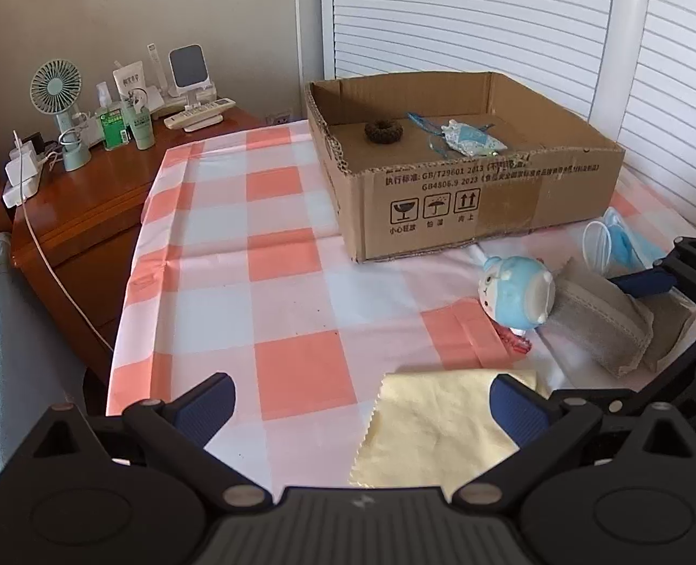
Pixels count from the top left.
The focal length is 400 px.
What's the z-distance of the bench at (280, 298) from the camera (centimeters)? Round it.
28
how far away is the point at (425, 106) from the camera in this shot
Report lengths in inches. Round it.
18
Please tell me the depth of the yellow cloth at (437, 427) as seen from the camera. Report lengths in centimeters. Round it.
20
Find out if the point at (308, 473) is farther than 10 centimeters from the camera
yes
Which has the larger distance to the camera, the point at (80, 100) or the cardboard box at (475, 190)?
point at (80, 100)
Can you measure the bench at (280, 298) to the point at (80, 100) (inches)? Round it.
31
